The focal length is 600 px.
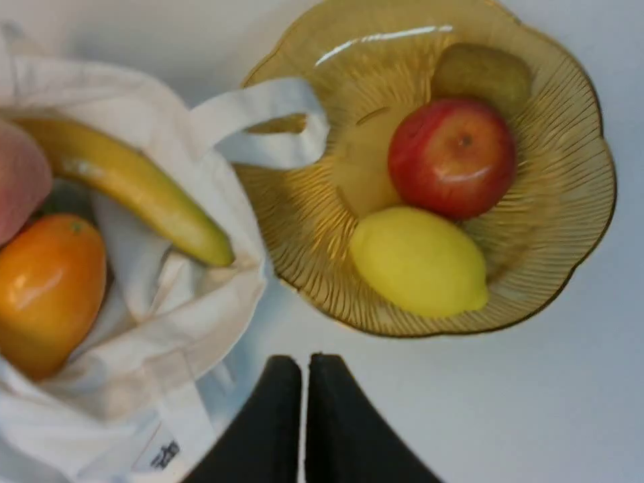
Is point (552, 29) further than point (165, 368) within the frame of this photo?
Yes

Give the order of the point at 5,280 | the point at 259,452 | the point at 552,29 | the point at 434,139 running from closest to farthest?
the point at 259,452, the point at 5,280, the point at 434,139, the point at 552,29

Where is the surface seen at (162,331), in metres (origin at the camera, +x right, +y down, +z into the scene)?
(-0.093, 0.052, 0.350)

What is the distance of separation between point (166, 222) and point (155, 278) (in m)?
0.040

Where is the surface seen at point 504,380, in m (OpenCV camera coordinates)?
(0.116, 0.089, 0.392)

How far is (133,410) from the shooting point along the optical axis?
1.039ft

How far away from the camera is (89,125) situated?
36.0cm

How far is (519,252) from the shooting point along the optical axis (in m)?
0.395

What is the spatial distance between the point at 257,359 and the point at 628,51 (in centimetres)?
34.7

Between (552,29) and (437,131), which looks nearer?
(437,131)

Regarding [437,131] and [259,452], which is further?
[437,131]

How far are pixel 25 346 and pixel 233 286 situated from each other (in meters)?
0.118

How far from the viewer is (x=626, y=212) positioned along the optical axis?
0.420m

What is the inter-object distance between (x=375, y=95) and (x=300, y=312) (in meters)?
0.164

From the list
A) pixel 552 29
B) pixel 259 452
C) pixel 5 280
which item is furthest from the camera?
pixel 552 29

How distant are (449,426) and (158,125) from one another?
26.1cm

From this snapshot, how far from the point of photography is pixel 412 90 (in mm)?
439

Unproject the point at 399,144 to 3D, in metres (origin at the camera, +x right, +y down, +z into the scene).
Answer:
(0.048, -0.061, 0.383)

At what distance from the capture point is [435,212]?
0.377 metres

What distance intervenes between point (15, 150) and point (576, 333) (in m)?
0.346

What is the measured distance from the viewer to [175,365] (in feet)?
1.104

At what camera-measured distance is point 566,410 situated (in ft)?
1.269

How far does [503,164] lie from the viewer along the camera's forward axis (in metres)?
0.361
